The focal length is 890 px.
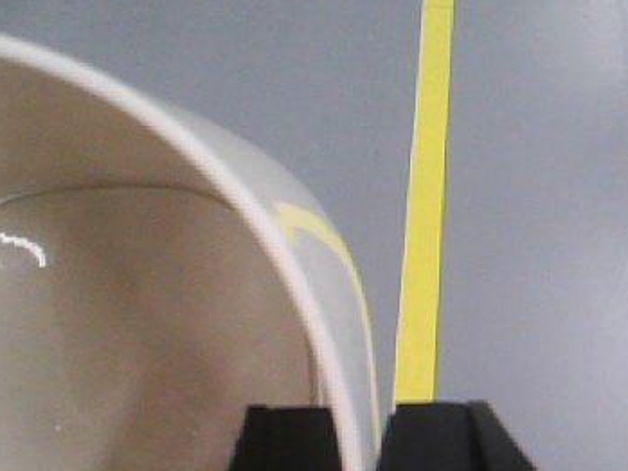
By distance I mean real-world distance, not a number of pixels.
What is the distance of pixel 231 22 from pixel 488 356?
620mm

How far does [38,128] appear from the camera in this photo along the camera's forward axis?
16.8 centimetres

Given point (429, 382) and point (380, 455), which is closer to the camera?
point (380, 455)

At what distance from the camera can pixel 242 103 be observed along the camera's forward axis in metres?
1.43

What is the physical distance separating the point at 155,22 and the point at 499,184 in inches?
23.06

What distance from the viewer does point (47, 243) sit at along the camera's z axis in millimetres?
206

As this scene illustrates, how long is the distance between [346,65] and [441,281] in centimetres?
35.2

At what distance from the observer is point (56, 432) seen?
0.715 feet

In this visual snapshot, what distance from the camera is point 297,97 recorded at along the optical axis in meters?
1.36

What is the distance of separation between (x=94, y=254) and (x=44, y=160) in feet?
0.11

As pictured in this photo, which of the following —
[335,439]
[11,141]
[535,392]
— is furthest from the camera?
[535,392]

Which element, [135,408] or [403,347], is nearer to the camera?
[135,408]

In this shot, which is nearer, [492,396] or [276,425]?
[276,425]

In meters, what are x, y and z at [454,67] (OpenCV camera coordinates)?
(0.205, -0.246, 1.288)

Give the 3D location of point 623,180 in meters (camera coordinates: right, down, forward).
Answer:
(0.496, -0.088, 1.404)

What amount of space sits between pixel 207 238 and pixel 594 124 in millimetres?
1380

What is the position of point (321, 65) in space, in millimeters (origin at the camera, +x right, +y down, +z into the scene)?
(11, -255, 1331)

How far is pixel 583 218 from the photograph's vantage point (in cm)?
136.9

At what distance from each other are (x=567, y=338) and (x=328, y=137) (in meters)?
0.46

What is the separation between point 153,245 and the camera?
0.21 m

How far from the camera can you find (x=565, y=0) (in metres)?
1.44

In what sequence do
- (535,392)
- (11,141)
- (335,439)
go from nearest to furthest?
(335,439) → (11,141) → (535,392)

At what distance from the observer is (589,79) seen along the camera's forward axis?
4.899 feet
